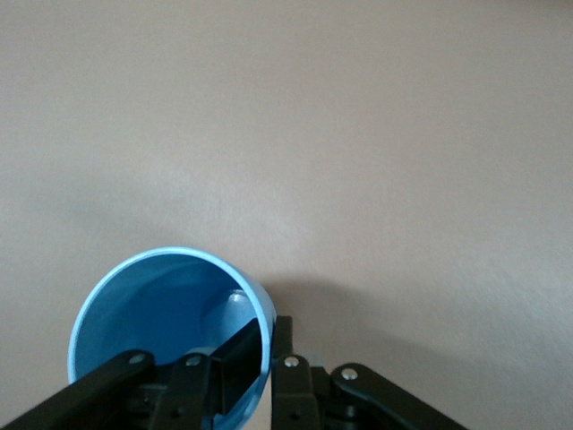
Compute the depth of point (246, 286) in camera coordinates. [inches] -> About 5.5 inches.
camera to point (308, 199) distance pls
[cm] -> About 25.3 centimetres.
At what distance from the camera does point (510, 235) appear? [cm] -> About 22.6 centimetres.
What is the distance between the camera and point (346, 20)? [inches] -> About 10.4 inches.
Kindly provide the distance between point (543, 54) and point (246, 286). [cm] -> About 25.5 centimetres.
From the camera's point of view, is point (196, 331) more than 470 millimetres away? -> No.
